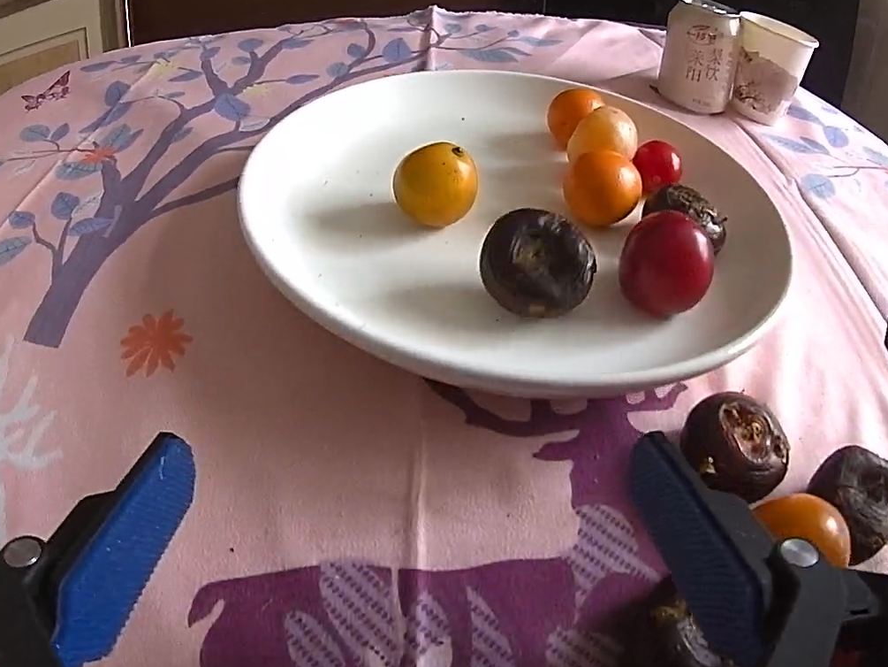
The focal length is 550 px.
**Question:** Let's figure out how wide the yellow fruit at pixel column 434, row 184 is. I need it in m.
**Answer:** Around 0.037 metres.

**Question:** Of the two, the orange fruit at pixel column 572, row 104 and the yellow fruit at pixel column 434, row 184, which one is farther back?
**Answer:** The orange fruit.

